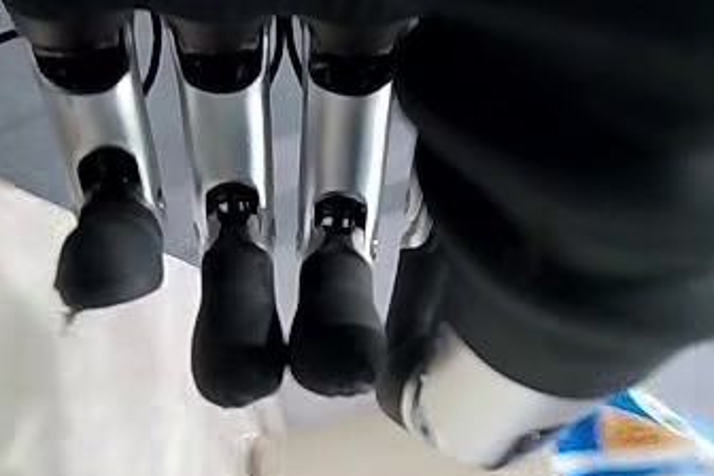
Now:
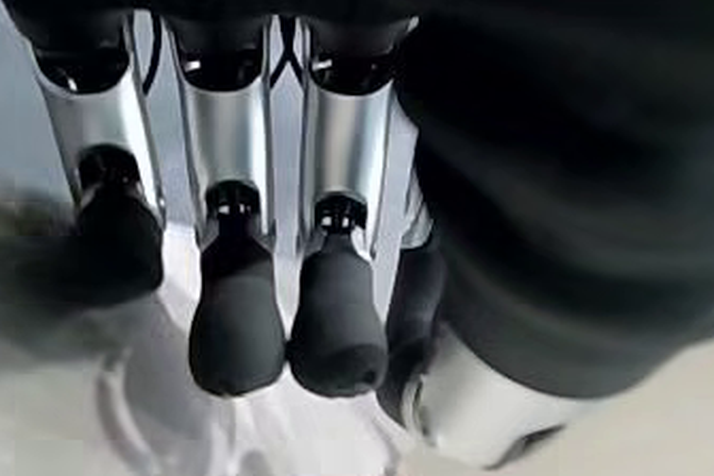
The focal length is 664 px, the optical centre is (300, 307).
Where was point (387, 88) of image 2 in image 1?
on the gripper
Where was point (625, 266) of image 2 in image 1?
on the gripper
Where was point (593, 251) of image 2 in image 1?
on the gripper
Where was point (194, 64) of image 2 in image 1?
on the gripper
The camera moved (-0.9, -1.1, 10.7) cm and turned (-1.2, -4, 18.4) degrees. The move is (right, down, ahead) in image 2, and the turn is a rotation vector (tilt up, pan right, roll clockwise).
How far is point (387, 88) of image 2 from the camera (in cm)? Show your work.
Match in image 1: it moves with the camera, so can't triangulate
Depth by eye ~ 12.3 cm
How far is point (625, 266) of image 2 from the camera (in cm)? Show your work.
Match in image 1: it moves with the camera, so can't triangulate
Depth by eye ~ 6.5 cm
